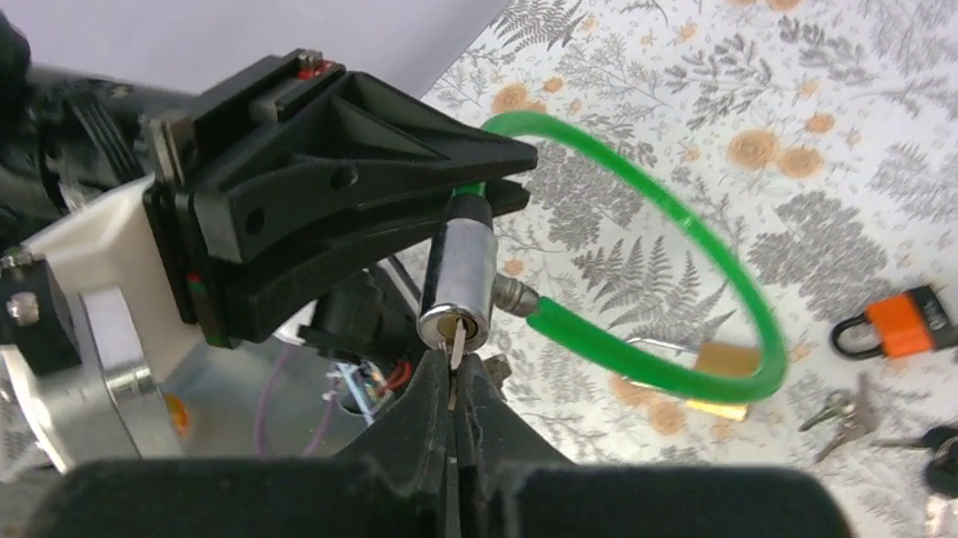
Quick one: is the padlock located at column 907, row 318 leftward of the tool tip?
no
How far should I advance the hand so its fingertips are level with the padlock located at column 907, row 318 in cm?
15.8 centimetres
